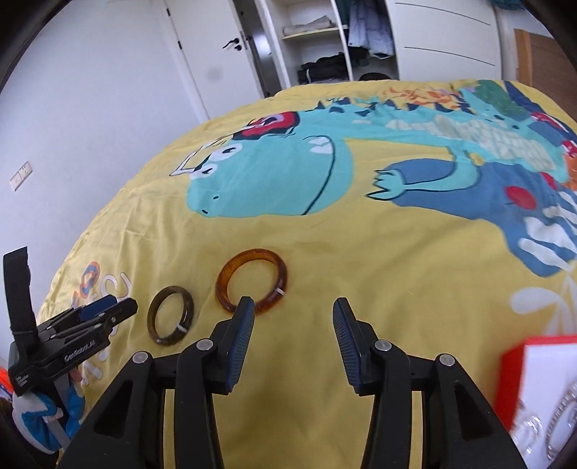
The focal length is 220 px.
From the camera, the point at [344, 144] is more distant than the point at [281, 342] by 7 inches.
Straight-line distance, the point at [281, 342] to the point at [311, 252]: 4 inches.
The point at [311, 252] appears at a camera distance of 9 inches.
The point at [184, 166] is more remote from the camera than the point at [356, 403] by 15 inches.
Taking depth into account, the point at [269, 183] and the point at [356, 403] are 12 inches apart.
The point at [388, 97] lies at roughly 21 inches from the camera.
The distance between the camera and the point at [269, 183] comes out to 13 inches.
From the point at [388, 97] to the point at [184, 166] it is 26 inches.
